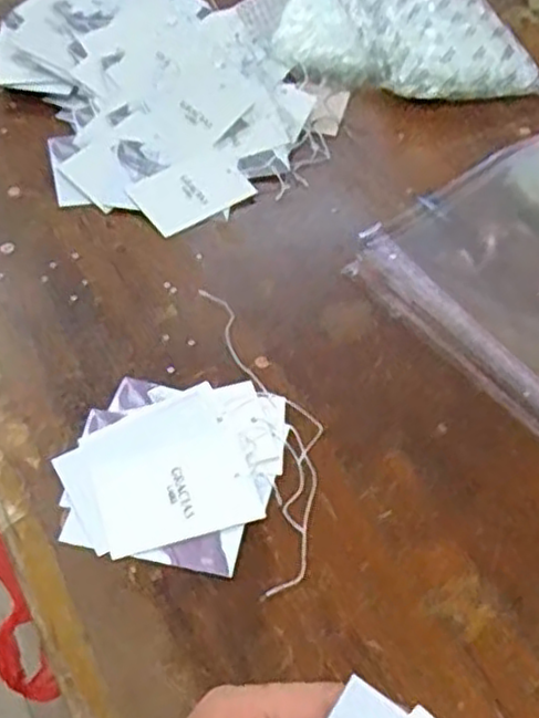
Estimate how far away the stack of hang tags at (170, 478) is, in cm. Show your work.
Opposite edges: (52, 466), (282, 466)
Physical span ~ 14.1 cm
Span in pixels = 282 - 52 = 230 px
Focal length ~ 790 px
Depth = focal length * physical span / span in pixels = 790 * 14.1 / 230 = 48.4 cm
